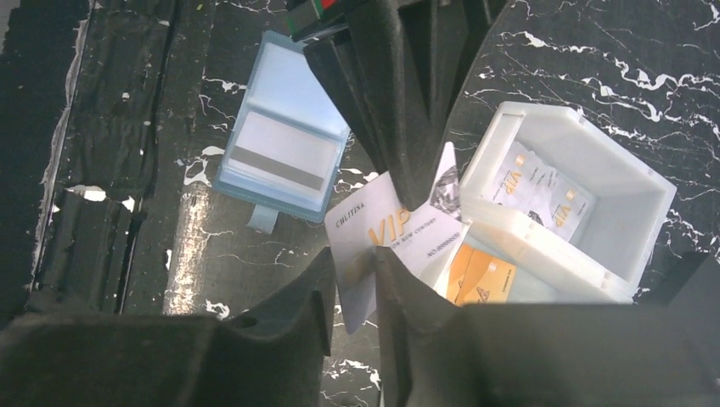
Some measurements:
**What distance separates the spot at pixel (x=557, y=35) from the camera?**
Around 430 millimetres

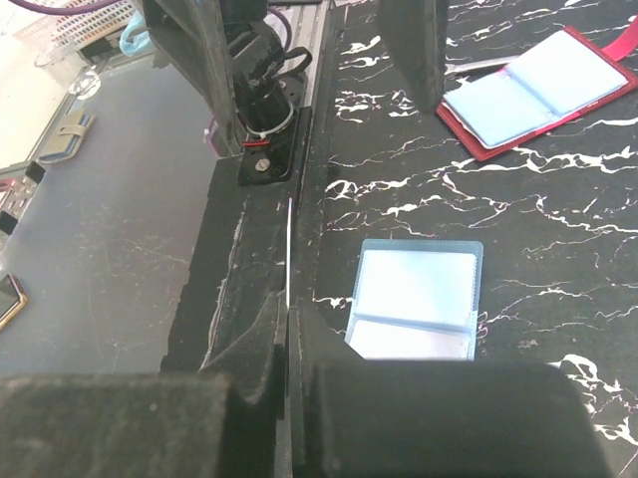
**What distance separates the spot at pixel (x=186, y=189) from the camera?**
Around 566 millimetres

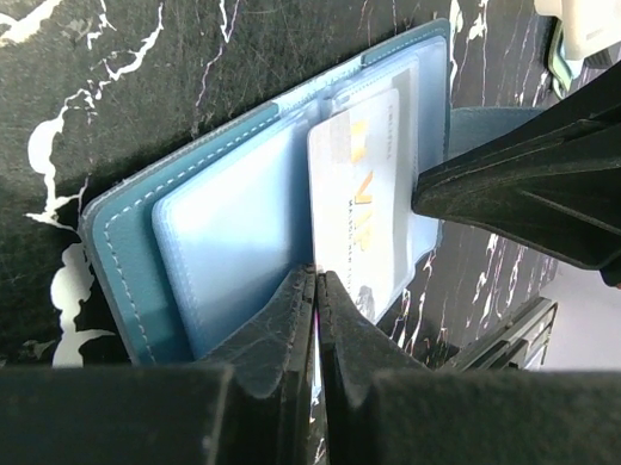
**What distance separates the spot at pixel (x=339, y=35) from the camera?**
Around 150 millimetres

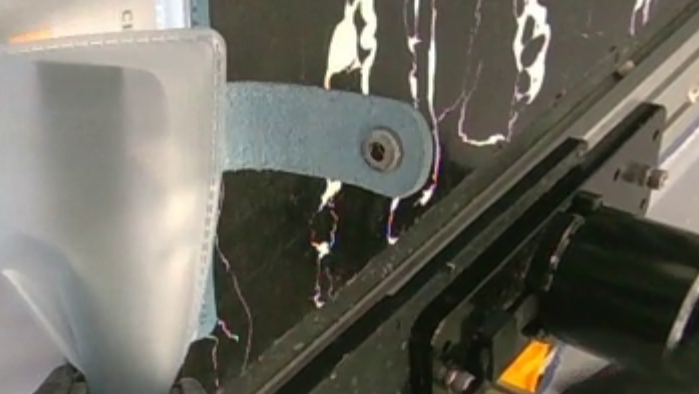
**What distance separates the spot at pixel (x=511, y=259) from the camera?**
Around 375 millimetres

